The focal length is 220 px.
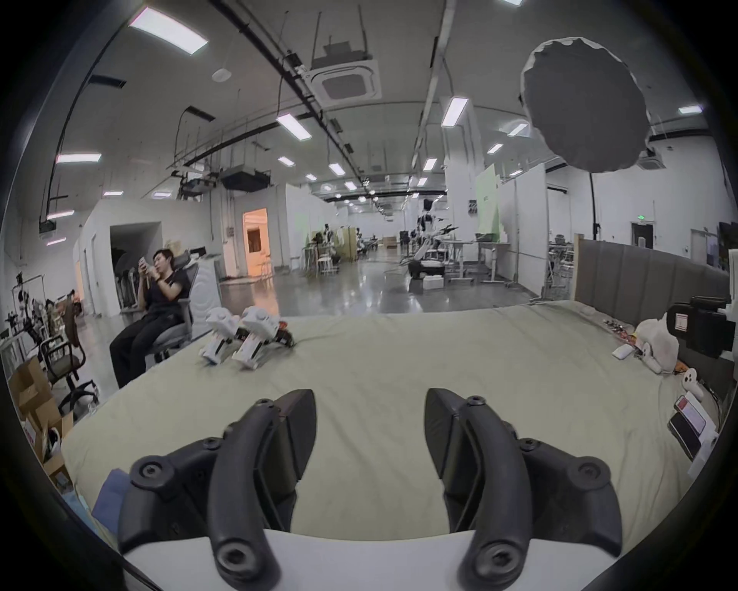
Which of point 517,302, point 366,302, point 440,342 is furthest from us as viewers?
point 366,302

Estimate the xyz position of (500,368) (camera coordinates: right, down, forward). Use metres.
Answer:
(0.360, 0.200, 0.509)

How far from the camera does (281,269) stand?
673.6 centimetres

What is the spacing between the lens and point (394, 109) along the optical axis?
15.507 ft

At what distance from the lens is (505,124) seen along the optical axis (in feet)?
14.391

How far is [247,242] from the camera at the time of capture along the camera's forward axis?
662.1 centimetres

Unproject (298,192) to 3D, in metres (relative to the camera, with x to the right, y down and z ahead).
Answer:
(-2.442, -3.539, 6.712)

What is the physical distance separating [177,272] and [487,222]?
178.83 inches

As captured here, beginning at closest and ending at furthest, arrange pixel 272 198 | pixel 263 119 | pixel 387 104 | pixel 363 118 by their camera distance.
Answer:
1. pixel 263 119
2. pixel 387 104
3. pixel 363 118
4. pixel 272 198

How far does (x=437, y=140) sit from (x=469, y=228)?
3.056m

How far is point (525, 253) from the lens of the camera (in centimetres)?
268.6

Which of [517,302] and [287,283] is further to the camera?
[287,283]

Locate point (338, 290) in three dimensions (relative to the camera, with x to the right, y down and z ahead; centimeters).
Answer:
(-56.3, -9.5, 391.8)

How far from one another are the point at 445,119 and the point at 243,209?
22.059 ft

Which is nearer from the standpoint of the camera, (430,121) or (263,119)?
(263,119)

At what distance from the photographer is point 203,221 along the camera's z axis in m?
5.673

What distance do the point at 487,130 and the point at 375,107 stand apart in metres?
3.463

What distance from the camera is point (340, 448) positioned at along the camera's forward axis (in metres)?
0.331

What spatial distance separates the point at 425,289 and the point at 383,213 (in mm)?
4311

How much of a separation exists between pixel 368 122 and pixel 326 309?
6034 millimetres

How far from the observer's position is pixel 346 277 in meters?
4.973

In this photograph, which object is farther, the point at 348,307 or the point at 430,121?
the point at 430,121

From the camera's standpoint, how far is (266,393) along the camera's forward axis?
0.489 m
